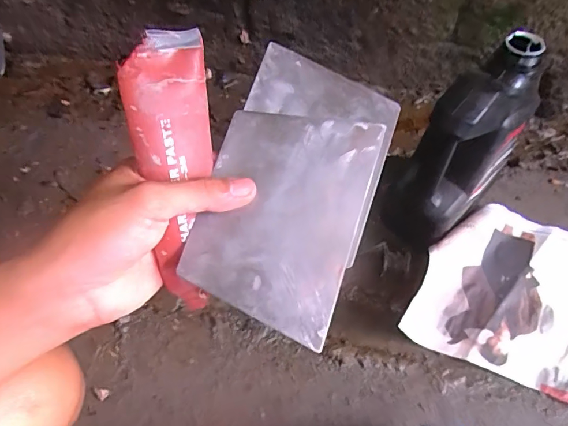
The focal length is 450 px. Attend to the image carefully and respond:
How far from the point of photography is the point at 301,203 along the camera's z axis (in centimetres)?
27.8

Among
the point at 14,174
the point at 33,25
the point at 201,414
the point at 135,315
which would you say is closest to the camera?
the point at 201,414

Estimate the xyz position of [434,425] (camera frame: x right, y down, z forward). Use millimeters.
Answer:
(190, 269, 565)

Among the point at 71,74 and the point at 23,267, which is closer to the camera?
the point at 23,267

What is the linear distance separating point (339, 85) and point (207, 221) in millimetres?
123

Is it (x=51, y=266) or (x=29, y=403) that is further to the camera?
(x=29, y=403)

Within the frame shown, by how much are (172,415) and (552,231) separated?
626mm

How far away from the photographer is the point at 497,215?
710 millimetres

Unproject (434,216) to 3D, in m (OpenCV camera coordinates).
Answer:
(0.210, 0.005, 0.625)

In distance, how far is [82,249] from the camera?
0.235m

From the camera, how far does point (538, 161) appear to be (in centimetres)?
82.8

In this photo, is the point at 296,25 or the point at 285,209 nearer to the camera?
the point at 285,209

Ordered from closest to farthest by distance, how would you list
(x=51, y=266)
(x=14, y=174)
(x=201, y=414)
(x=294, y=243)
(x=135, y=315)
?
1. (x=51, y=266)
2. (x=294, y=243)
3. (x=201, y=414)
4. (x=135, y=315)
5. (x=14, y=174)

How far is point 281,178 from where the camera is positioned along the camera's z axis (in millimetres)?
282

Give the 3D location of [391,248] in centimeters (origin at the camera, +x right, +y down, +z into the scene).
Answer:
(16.7, 5.5, 69.4)

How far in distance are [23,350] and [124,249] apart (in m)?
0.078

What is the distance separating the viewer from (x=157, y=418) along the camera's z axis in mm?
571

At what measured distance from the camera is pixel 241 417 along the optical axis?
56.9cm

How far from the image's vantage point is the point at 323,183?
27.9 cm

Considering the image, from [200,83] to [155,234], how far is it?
0.309 feet

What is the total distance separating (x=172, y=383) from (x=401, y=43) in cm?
72.2

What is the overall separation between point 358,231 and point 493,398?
441 mm

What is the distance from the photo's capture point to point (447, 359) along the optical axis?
0.610 metres
